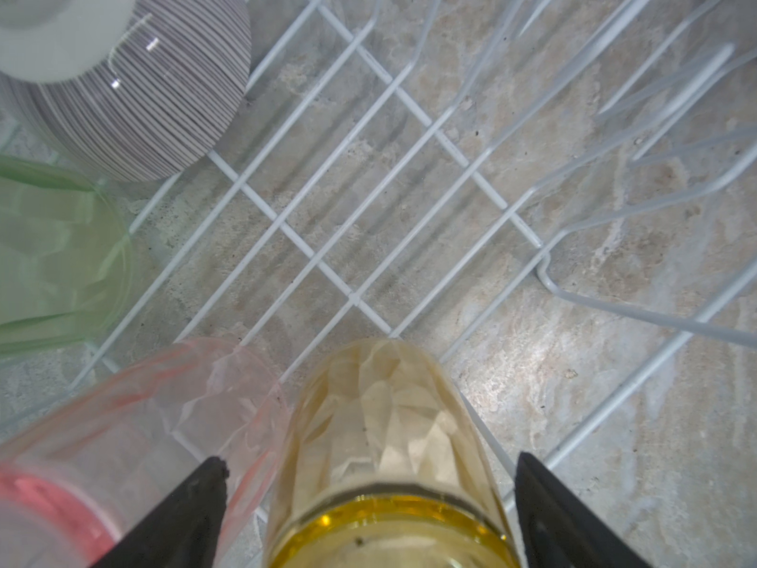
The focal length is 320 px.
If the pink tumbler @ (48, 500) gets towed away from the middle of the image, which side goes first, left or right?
left

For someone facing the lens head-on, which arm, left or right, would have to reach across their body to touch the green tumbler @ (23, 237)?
left

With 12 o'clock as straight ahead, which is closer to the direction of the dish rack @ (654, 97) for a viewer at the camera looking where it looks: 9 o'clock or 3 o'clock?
3 o'clock

